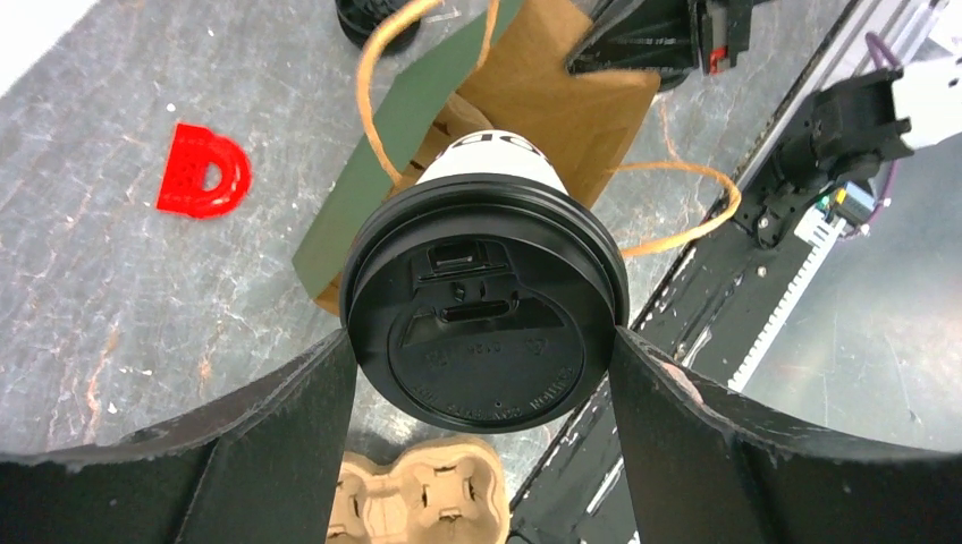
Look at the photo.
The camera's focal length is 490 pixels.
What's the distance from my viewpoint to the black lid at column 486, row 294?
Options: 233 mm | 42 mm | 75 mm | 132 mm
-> 132 mm
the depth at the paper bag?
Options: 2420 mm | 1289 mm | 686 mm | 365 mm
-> 365 mm
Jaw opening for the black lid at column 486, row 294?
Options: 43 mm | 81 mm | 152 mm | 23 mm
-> 81 mm
